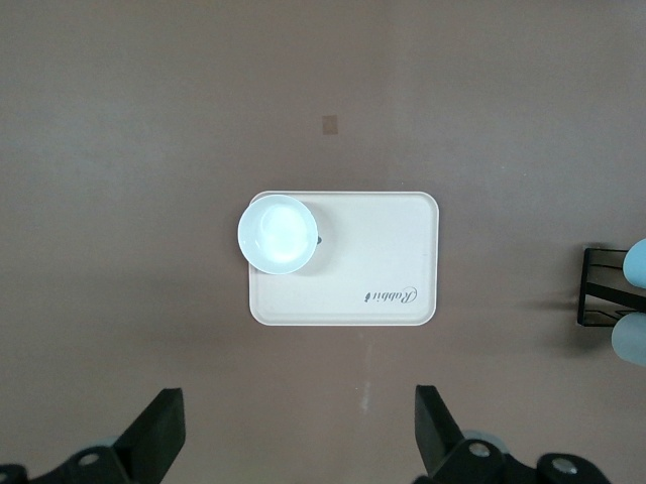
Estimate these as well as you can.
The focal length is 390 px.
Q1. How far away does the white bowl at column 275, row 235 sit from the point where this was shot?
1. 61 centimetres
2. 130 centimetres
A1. 1

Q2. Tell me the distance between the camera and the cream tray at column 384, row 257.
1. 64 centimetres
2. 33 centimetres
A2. 1

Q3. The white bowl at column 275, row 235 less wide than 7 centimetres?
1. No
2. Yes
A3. 1

